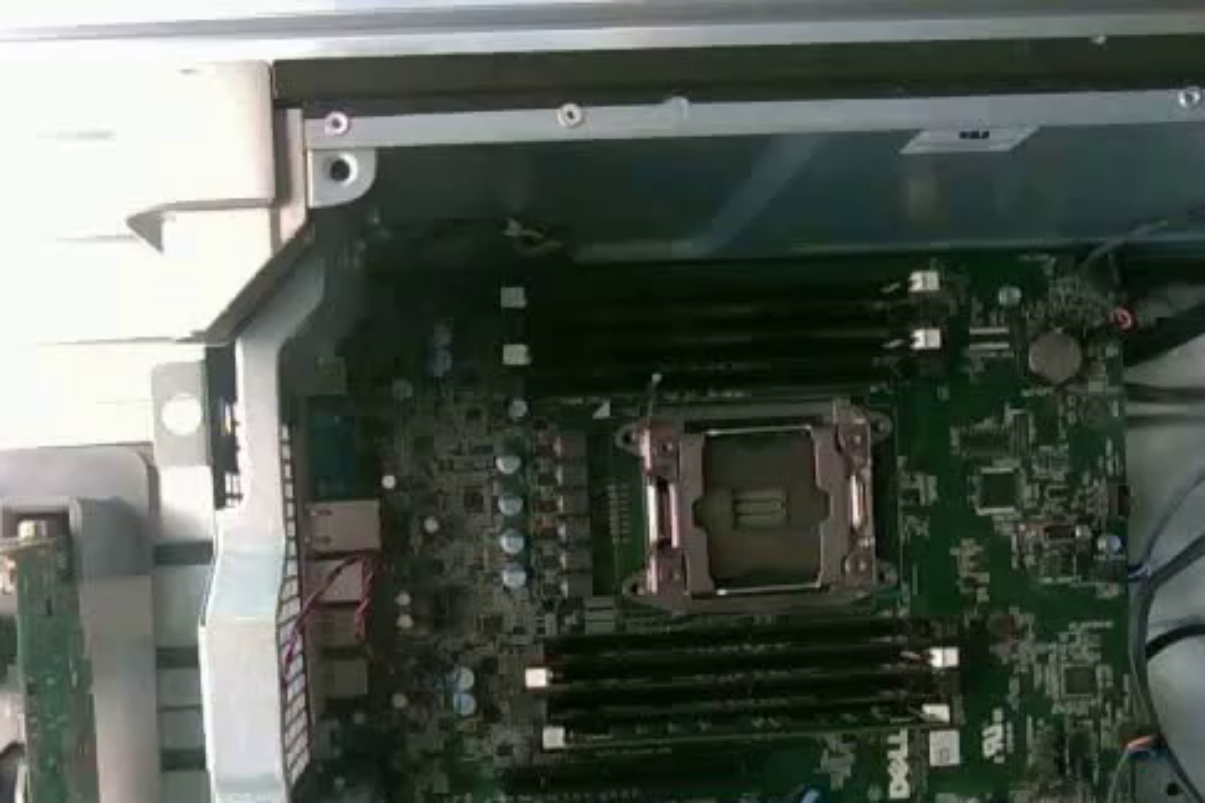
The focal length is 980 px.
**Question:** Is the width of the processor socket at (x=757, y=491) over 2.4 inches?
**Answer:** Yes

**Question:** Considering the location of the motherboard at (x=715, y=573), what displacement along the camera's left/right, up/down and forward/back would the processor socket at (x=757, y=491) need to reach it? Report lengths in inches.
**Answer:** Left: 0.6 inches, then down: 1.2 inches, then back: 0.0 inches

